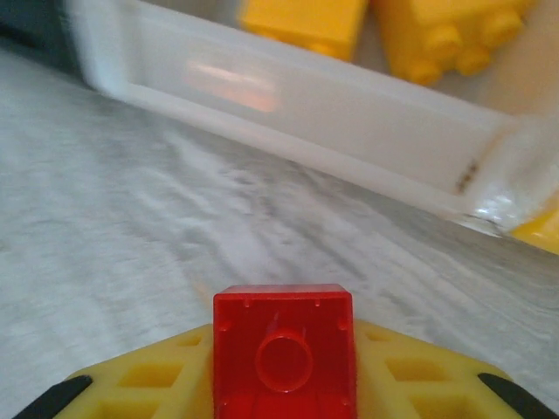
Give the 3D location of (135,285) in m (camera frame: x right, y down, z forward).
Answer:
(-0.052, 0.027, 0.122)

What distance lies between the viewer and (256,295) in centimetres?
7.8

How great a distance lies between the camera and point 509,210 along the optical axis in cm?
7.7

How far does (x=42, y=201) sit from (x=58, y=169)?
13 mm

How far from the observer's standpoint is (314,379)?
0.077 m

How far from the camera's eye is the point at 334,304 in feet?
0.256

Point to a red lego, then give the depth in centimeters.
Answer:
[284, 358], 7.7 centimeters

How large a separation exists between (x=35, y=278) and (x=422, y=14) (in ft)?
0.510

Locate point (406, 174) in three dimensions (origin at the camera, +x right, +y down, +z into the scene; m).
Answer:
(0.031, -0.009, 0.083)

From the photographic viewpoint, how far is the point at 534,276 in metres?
0.108

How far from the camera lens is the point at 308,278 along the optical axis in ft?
0.379

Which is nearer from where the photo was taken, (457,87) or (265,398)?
(265,398)

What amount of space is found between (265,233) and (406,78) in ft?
0.229

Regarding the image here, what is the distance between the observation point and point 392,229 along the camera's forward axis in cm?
11.4

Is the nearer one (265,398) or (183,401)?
(183,401)

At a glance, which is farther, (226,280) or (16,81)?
(16,81)

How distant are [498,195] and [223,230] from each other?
83 millimetres

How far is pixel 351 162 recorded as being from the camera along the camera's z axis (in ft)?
0.282
